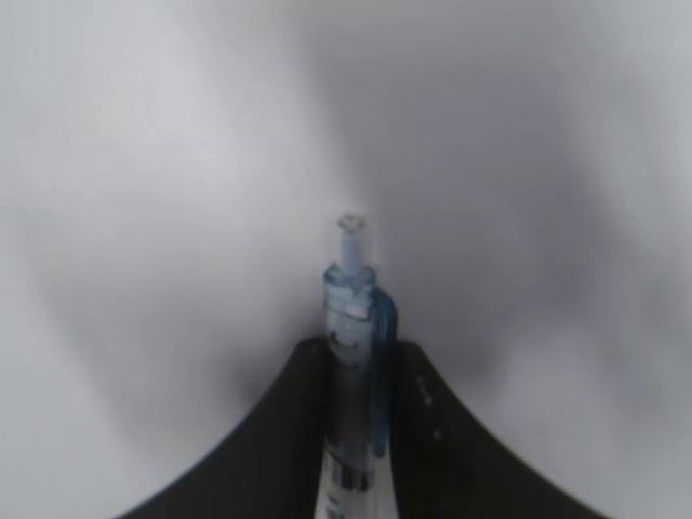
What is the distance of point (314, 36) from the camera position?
0.087 m

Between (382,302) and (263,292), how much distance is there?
0.023 meters

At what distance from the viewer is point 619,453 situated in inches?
4.75

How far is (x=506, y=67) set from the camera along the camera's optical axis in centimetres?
9.0

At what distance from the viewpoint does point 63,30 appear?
0.086m

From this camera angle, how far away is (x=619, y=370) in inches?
4.43

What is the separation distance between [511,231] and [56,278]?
86 mm

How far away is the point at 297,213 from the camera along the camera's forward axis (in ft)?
0.321

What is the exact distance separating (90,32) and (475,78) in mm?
63

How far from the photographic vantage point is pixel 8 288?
0.101 metres

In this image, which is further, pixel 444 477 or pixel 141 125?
pixel 141 125

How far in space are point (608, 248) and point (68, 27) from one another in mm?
102

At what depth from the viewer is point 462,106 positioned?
0.092 meters

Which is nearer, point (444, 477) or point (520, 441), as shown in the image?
point (444, 477)

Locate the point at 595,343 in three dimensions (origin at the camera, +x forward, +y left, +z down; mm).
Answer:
(110, -51, 21)

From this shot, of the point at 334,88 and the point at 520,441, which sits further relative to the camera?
the point at 520,441

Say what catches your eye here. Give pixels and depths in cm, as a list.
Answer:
- pen [354,358]: 10.6 cm

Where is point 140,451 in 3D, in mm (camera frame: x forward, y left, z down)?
(116, 44, 45)
